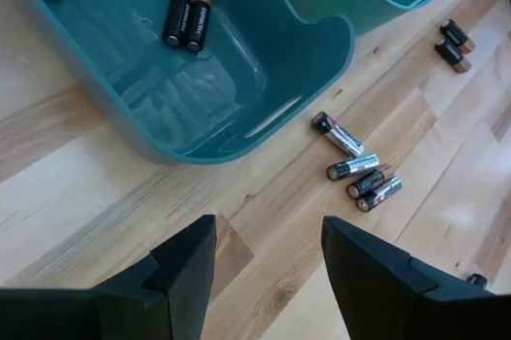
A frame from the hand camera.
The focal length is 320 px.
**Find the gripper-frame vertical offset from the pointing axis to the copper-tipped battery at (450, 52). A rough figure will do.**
For the arm to point straight at the copper-tipped battery at (450, 52), its up/down shift in the gripper's own frame is 0.07 m up.

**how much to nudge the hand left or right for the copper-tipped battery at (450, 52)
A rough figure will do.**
Close to 0.23 m right.

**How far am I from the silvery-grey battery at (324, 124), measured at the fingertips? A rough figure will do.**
Close to 0.17 m.

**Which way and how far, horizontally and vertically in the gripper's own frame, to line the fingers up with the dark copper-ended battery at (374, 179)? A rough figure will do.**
The in-plane displacement from the gripper axis to the dark copper-ended battery at (374, 179) amounts to 0.10 m right and 0.04 m down.

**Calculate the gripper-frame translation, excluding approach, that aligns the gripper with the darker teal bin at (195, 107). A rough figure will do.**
Move 0.04 m left and 0.03 m up to align with the darker teal bin at (195, 107).

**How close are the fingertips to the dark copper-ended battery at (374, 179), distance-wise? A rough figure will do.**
I'd put it at 0.19 m.

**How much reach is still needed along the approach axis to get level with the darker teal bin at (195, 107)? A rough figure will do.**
0.12 m forward.

